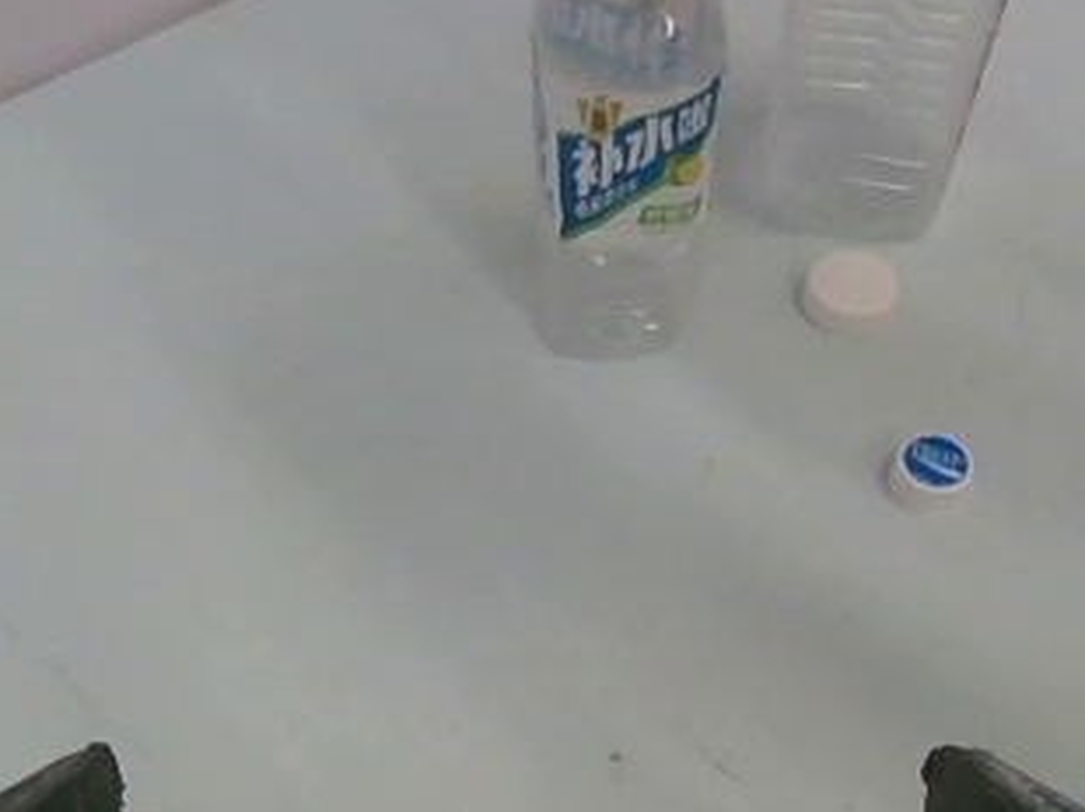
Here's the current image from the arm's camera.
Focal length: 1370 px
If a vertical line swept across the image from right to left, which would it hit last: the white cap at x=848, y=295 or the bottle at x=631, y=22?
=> The bottle
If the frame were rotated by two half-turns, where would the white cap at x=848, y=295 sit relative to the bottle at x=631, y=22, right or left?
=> Right
